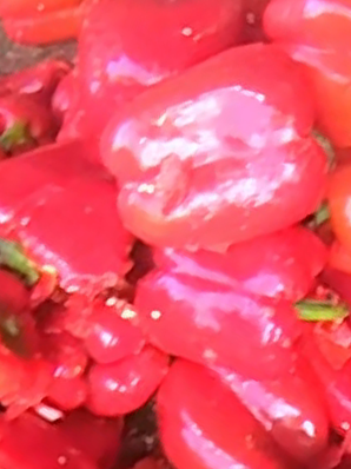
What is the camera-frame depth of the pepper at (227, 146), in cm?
43.8
